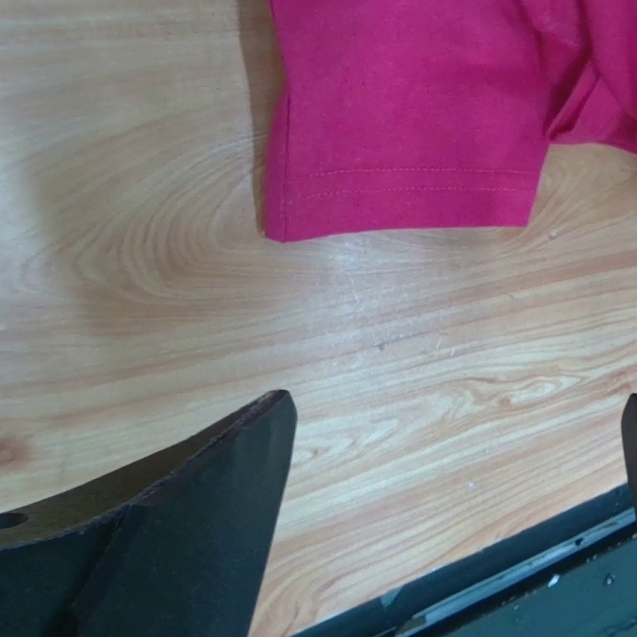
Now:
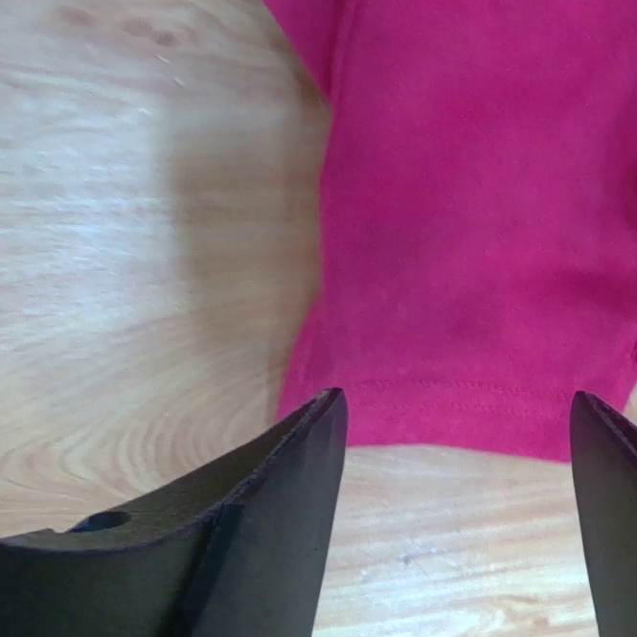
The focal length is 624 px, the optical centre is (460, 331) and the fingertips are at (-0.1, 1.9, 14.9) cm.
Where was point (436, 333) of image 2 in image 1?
[378, 124]
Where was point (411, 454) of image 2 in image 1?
[376, 238]
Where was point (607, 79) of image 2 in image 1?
out of view
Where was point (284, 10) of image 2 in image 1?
out of view
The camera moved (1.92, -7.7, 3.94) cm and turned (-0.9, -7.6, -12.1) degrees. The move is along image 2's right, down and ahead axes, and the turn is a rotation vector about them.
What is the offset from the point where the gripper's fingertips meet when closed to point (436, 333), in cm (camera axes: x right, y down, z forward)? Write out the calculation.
In image 1: (378, 124)
Lens distortion: small
With the camera's turn undone = (378, 124) rotated by (0.9, 7.6, 12.1) degrees = (507, 110)
Disparity in y = 110 - 333 = -223 px
Pixels from centre = 110 - 331 = -221 px
Depth = (focal length * move down - pixels from centre * move ahead) / disparity = (624 * (-7.7) - (-221) * 3.94) / (-223) = (-4804.8 - (-870.74)) / (-223) = -3934.06 / (-223) = 17.6 cm
Right of the camera = (x - centre x) * depth / focal length = (436 - 460) * 17.6 / 624 = -0.7 cm
Down from the camera = (y - centre y) * depth / focal length = (333 - 331) * 17.6 / 624 = 0.1 cm
From the fingertips = (right, down, depth) - fingertips = (-0.7, 0.1, 17.6) - (-0.1, 1.9, 14.9) = (-0.6, -1.8, 2.7) cm
Is that point where the fingertips would close? no
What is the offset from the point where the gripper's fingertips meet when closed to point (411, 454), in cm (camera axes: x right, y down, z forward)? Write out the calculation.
In image 1: (376, 238)
Lens distortion: small
With the camera's turn undone = (376, 238) rotated by (0.9, 7.6, 12.1) degrees = (481, 222)
Disparity in y = 222 - 454 = -232 px
Pixels from centre = 222 - 331 = -109 px
Depth = (focal length * move down - pixels from centre * move ahead) / disparity = (624 * (-7.7) - (-109) * 3.94) / (-232) = (-4804.8 - (-429.46)) / (-232) = -4375.34 / (-232) = 18.9 cm
Right of the camera = (x - centre x) * depth / focal length = (411 - 460) * 18.9 / 624 = -1.5 cm
Down from the camera = (y - centre y) * depth / focal length = (454 - 331) * 18.9 / 624 = 3.7 cm
From the fingertips = (right, down, depth) - fingertips = (-1.5, 3.7, 18.9) - (-0.1, 1.9, 14.9) = (-1.4, 1.8, 4.0) cm
Is that point where the fingertips would close? no
